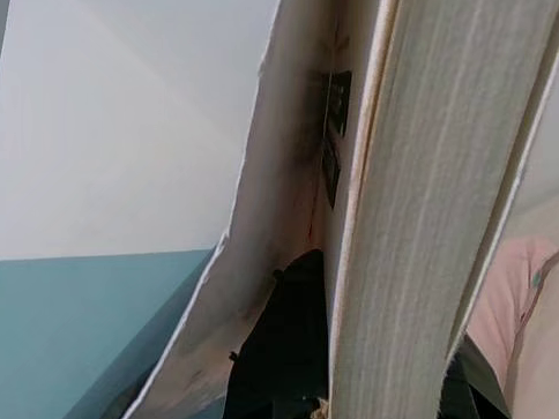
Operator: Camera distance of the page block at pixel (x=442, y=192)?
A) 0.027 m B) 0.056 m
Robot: B
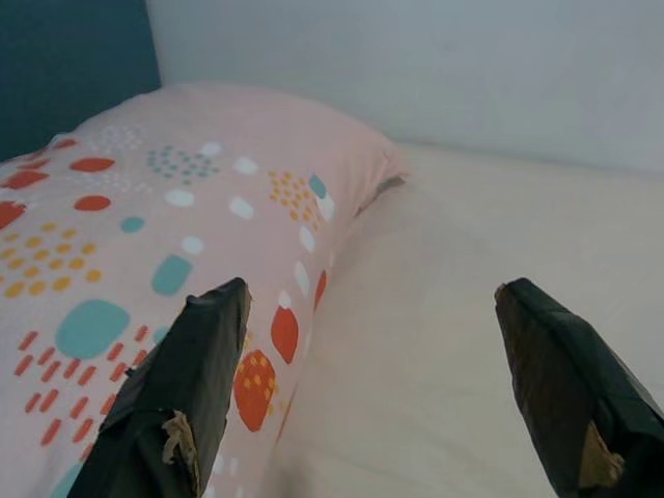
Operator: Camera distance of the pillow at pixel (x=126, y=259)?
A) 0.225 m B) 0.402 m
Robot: A
